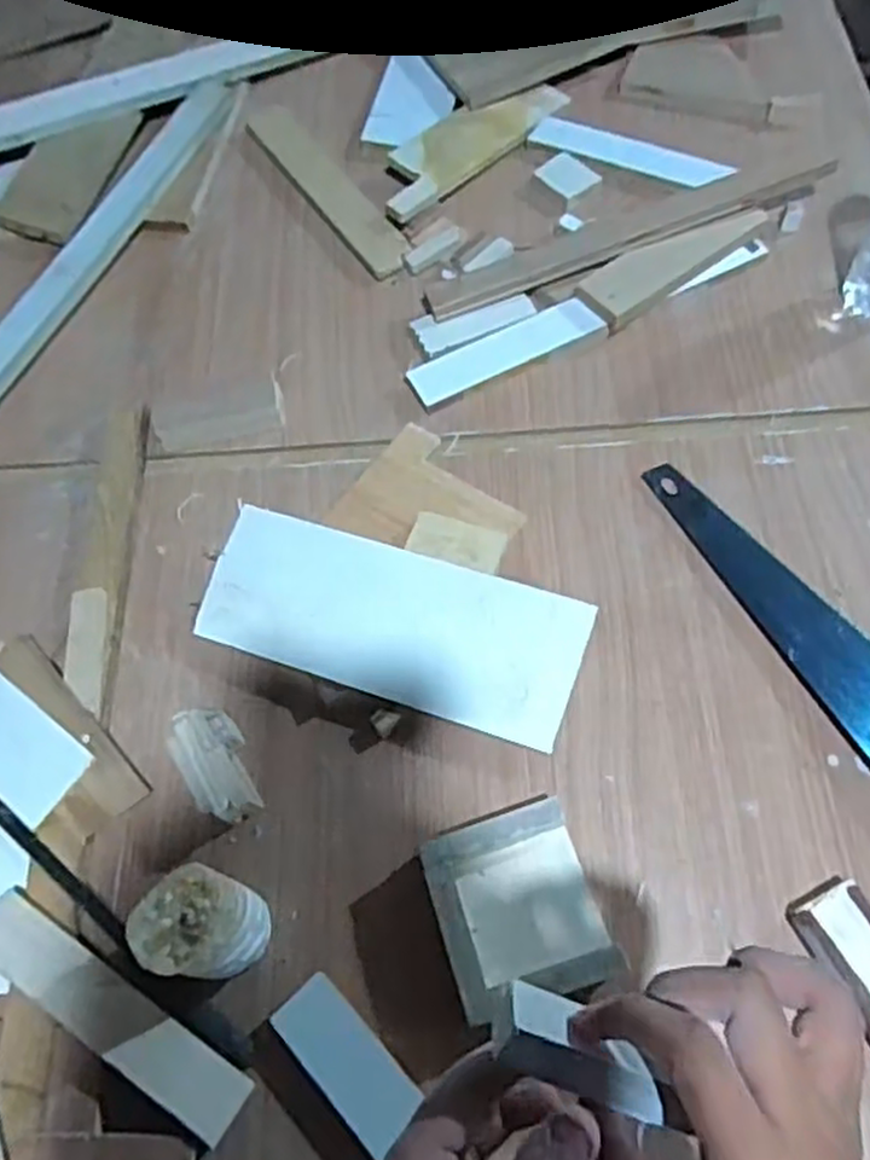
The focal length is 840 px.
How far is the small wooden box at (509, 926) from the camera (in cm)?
58.8
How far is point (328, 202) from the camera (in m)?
0.95
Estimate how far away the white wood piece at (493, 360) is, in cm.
82.8
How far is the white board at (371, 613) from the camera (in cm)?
68.0
